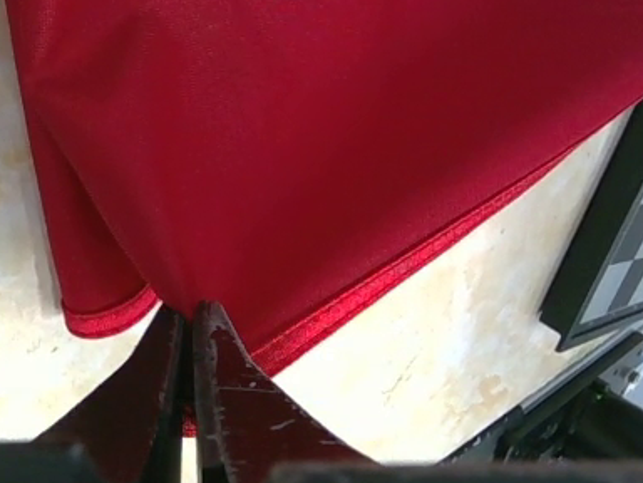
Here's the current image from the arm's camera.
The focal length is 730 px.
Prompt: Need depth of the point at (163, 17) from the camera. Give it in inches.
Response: Looks like 5.9 inches.

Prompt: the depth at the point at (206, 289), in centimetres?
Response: Maybe 15.4 centimetres.

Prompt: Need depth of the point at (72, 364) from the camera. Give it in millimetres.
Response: Roughly 184 millimetres from the viewpoint.

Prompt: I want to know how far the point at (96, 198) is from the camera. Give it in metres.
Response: The point at (96, 198) sits about 0.145 metres away.

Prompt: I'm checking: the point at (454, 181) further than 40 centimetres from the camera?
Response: no

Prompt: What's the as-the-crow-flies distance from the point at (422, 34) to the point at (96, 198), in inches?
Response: About 4.6 inches, straight-line.

